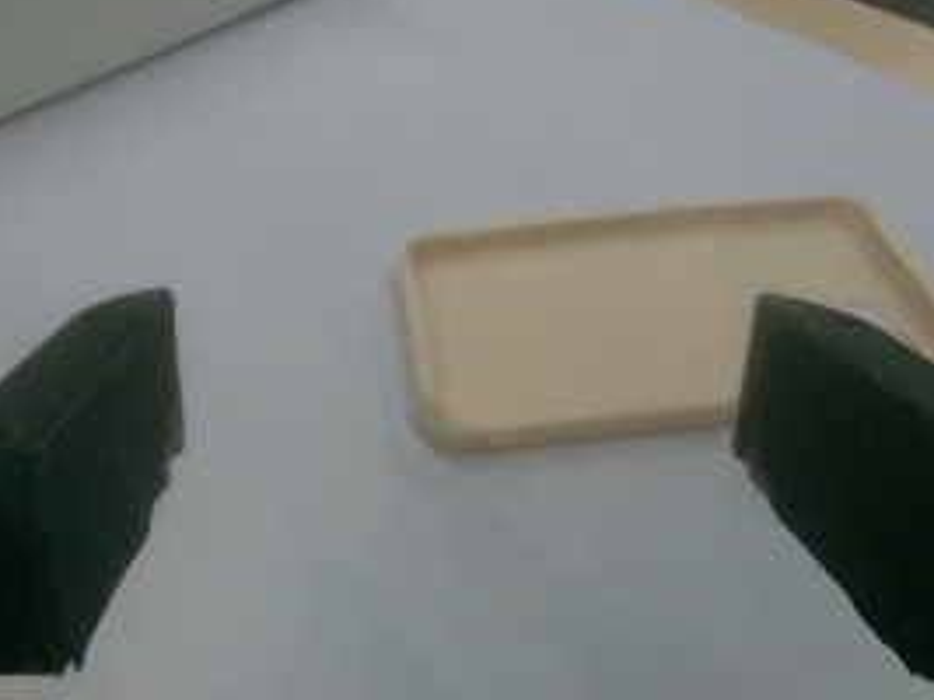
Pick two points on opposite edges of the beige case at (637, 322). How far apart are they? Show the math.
Actual span ≈ 16.8 cm
Edge pixels: (413, 347), (931, 291)
Span in pixels = sqrt((931 - 413)^2 + (347 - 291)^2) = 521 px
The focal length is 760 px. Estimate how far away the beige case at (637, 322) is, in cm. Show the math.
Depth = focal length * actual span / span in pixels = 760 * 16.8 / 521 = 24.5 cm
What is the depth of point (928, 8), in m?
1.668
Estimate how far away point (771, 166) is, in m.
0.298
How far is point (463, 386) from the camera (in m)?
0.233
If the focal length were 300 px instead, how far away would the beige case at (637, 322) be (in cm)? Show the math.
Depth = focal length * actual span / span in pixels = 300 * 16.8 / 521 = 9.7 cm
